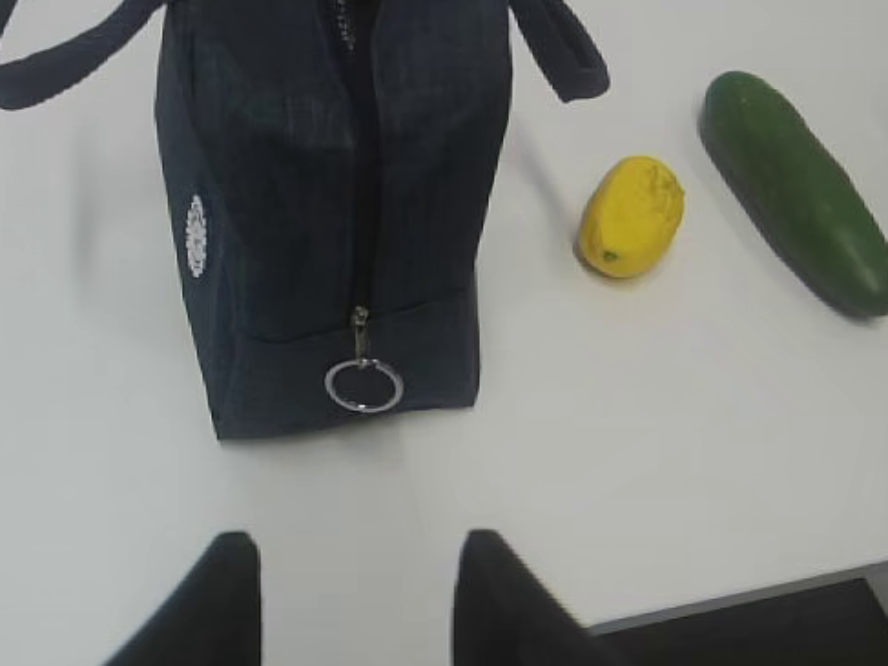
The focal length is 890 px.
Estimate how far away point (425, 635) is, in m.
0.387
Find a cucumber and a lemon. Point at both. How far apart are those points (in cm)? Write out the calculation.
Cucumber: at (801, 192), depth: about 50.2 cm
Lemon: at (631, 219), depth: about 48.3 cm
Difference in the image plane: about 10.1 cm
Depth difference = 50.2 - 48.3 = 1.9 cm
Straight-line distance = sqrt(difference in the image plane^2 + depth difference^2) = sqrt(10.1^2 + 1.9^2) = 10.3 cm
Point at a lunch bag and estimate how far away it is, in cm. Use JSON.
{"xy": [332, 170], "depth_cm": 30.7}
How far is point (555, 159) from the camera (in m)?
0.558
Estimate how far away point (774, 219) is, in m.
0.516
